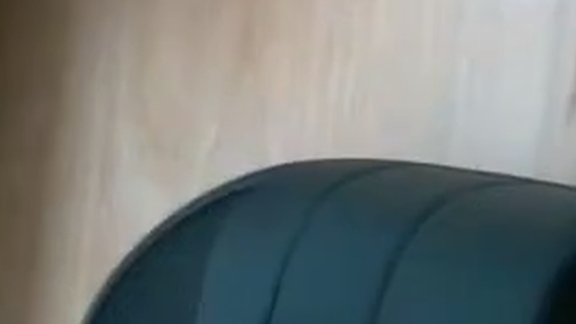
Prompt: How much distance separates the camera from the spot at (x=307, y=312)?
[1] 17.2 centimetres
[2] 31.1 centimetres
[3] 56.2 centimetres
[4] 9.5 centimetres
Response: [4]

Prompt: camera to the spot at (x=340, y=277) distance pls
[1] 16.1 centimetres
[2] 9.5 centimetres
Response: [2]

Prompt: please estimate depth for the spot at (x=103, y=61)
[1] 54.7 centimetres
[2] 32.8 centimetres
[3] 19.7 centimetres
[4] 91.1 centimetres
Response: [3]

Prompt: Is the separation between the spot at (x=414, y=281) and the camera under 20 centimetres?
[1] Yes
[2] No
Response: [1]

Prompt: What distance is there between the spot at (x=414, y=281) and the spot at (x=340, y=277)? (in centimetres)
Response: 1.1 centimetres

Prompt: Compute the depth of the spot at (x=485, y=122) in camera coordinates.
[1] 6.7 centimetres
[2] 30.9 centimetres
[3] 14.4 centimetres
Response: [3]

